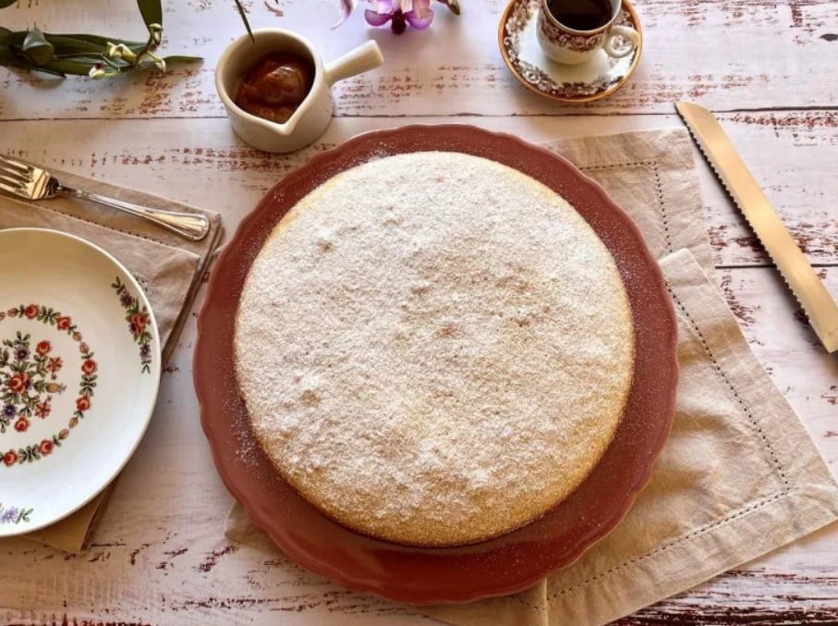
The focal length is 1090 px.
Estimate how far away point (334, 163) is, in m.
0.77
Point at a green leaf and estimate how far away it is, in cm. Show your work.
Position in the image: (94, 39)
Endpoints: (45, 35), (144, 44)
Apparent size = sqrt((144 - 45)^2 + (44 - 35)^2) = 99 px
True size ≈ 7.5 cm
Depth = focal length * true size / apparent size = 1090 * 7.5 / 99 = 82.6 cm
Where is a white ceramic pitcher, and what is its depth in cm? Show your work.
Position in the image: (309, 106)
Endpoints: (224, 104), (383, 60)
Apparent size = sqrt((383 - 224)^2 + (104 - 60)^2) = 165 px
True size ≈ 11.8 cm
Depth = focal length * true size / apparent size = 1090 * 11.8 / 165 = 78.0 cm
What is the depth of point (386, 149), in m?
0.77
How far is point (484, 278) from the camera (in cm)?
70.4
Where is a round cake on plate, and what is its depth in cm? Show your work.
Position in the image: (433, 349)
Endpoints: (239, 310), (627, 387)
Apparent size = sqrt((627 - 239)^2 + (387 - 310)^2) = 396 px
True size ≈ 25.3 cm
Depth = focal length * true size / apparent size = 1090 * 25.3 / 396 = 69.6 cm
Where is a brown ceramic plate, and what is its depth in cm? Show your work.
Position in the image: (449, 562)
Endpoints: (212, 455), (674, 340)
Apparent size = sqrt((674 - 212)^2 + (455 - 340)^2) = 476 px
True size ≈ 31.4 cm
Depth = focal length * true size / apparent size = 1090 * 31.4 / 476 = 71.9 cm
